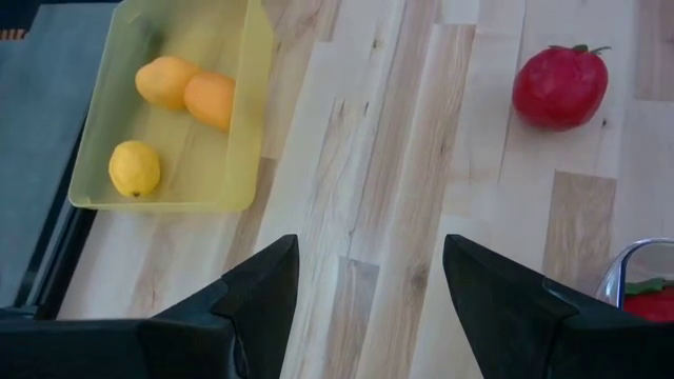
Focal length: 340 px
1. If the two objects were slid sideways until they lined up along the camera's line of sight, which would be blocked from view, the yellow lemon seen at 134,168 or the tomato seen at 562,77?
The yellow lemon.
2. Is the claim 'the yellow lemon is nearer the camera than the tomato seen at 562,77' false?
Yes.
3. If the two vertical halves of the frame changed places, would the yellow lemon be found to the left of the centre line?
No.
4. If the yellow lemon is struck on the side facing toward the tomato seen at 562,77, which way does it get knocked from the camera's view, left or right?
Left.
